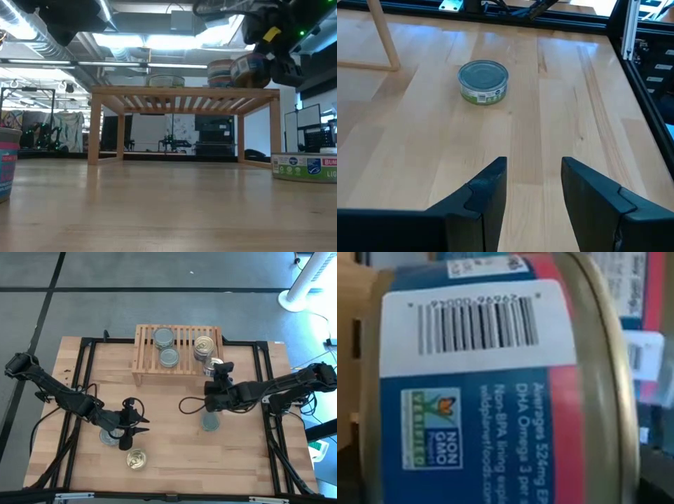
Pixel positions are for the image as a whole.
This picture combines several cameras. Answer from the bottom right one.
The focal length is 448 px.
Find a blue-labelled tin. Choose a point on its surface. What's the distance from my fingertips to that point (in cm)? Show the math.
Where the fingertips would meet: pixel (487, 448), depth ≈ 10.9 cm
Blue-labelled tin: pixel (500, 429), depth ≈ 7.6 cm
Ahead = object depth - fingertip depth = 7.6 - 10.9 = -3.3 cm
Right of the fingertips ≈ -0.1 cm
Down from the fingertips ≈ -0.9 cm
Total distance = sqrt(ahead^2 + right^2 + down^2) = sqrt((-3.3)^2 + (-0.1)^2 + (-0.9)^2) = 3.4 cm
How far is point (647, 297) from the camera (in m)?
0.17
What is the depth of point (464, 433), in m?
0.08
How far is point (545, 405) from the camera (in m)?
0.08
